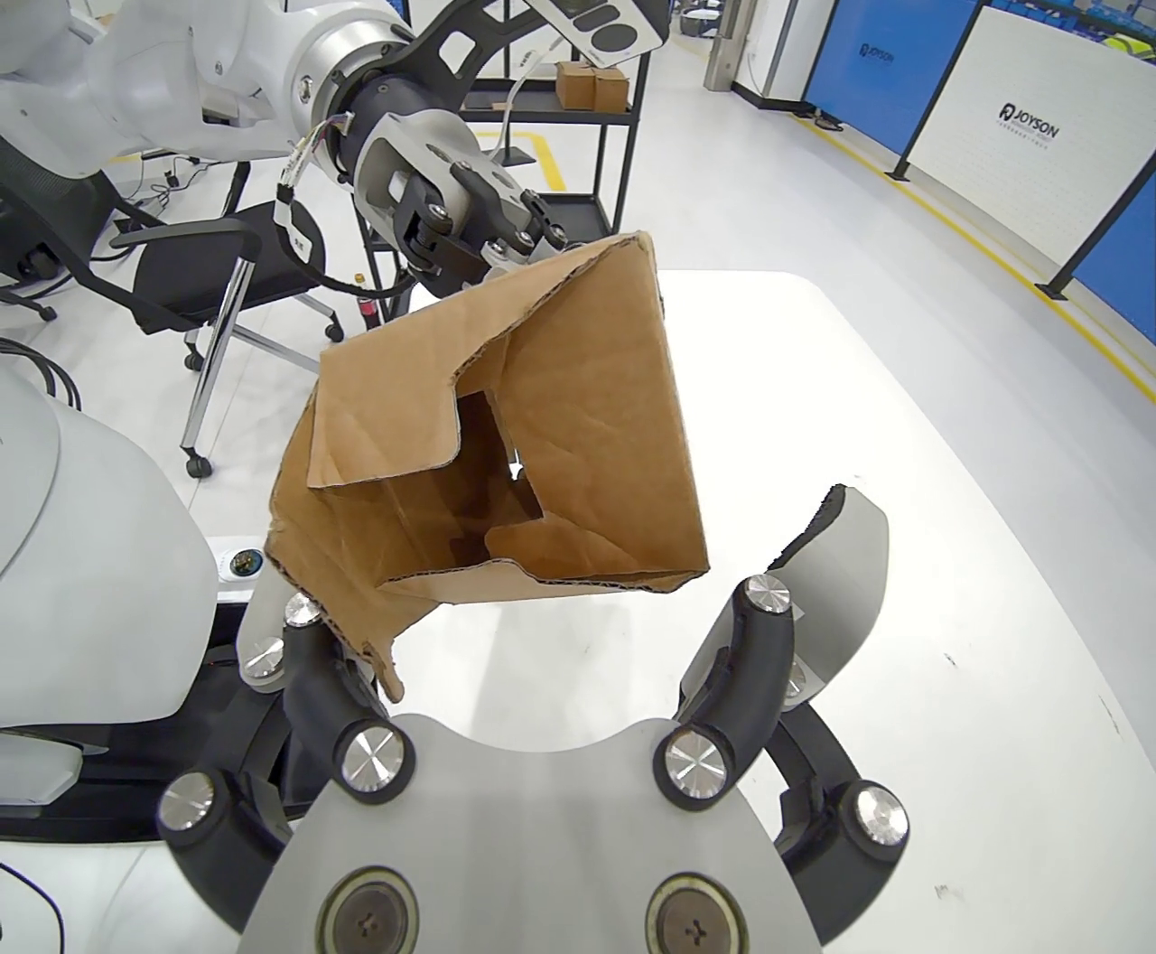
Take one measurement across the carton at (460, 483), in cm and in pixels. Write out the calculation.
Real span ~ 8.9 cm
Edge pixels: (271, 559), (676, 397)
Span in the image = sqrt((676 - 271)**2 + (559 - 397)**2) = 436 px
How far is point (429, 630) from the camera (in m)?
0.332
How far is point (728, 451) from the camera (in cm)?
43.5
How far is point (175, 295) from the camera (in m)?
0.939
